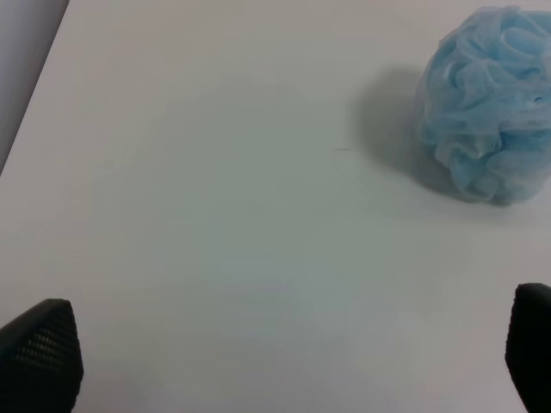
1. quick check: point (496, 163) or point (308, 154) closer to cam? Answer in JSON.
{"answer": "point (496, 163)"}
2. If I'm looking through this camera, how far away is point (102, 249), in centimeters? A rough figure will do. Answer in JSON.
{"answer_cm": 41}
3. Looking at this photo, what's the depth of point (502, 133), in centimeters? A rough figure will do. Answer in JSON.
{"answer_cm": 36}
4. Would point (330, 34) be farther from the viewpoint than point (422, 256)? Answer in JSON.
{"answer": true}
5. What's the distance from my viewpoint to point (91, 307), in centimeters? A rough figure will do. Answer in JSON.
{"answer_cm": 38}
6. In three-dimensional space, how far apart are point (422, 256) and point (308, 154), in centimeters? A rough figure will do. Answer in JSON.
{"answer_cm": 13}
